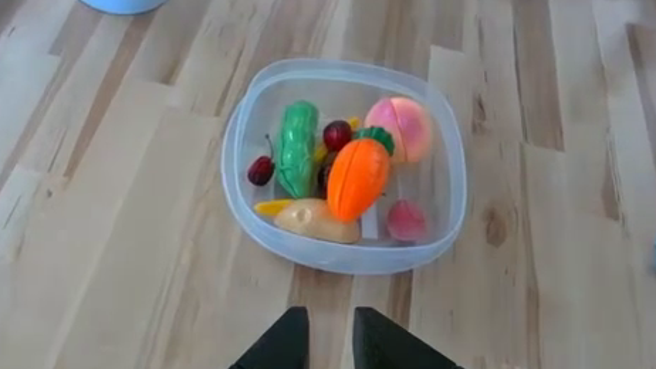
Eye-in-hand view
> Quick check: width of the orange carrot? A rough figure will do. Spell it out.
thirty-eight millimetres
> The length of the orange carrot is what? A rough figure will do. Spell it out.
fifty-nine millimetres
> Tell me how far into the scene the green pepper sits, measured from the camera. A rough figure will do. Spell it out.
three hundred thirty-five millimetres
